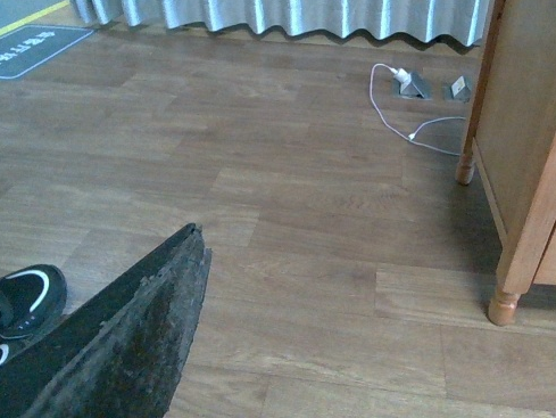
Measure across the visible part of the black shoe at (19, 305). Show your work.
True size ≈ 10.0 cm
Edges: (10, 273), (29, 335)
Size in the image = √((29 − 10)² + (335 − 273)²) = 65 px
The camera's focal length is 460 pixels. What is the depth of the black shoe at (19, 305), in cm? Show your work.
Distance from the camera = focal length × true size / size in the image = 460 × 10.0 / 65 = 70.8 cm
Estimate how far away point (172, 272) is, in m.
0.083
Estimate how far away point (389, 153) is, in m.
1.132
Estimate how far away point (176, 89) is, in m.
1.401
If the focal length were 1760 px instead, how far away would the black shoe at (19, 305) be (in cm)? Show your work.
Distance from the camera = focal length × true size / size in the image = 1760 × 10.0 / 65 = 270.8 cm
